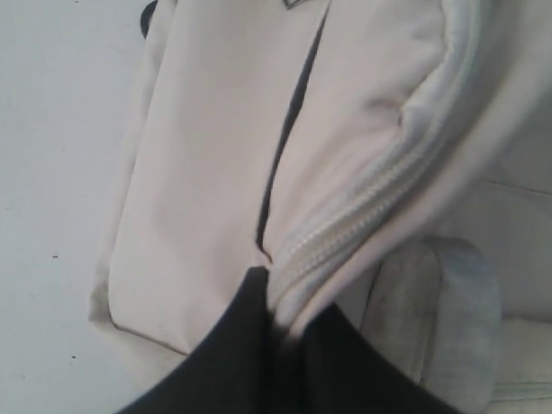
Prompt: Along the viewing direction, how far away is the point at column 72, row 50 (cm)? Use a full sentence.
Response: From the look of it, the point at column 72, row 50 is 24.9cm from the camera.

Prompt: Along the viewing direction, how far away is the point at column 55, row 206 (cm)? Use a full sentence.
Response: From the look of it, the point at column 55, row 206 is 23.6cm from the camera.

Prompt: Along the viewing direction, how far away is the point at column 72, row 349 (cm)? Use a full sentence.
Response: From the look of it, the point at column 72, row 349 is 23.0cm from the camera.

Prompt: Along the viewing direction, how far away is the point at column 108, row 375 (cm)? Use a full sentence.
Response: From the look of it, the point at column 108, row 375 is 23.2cm from the camera.

Prompt: Along the viewing direction, how far away is the point at column 18, row 263 (cm)? Use a full sentence.
Response: From the look of it, the point at column 18, row 263 is 22.7cm from the camera.

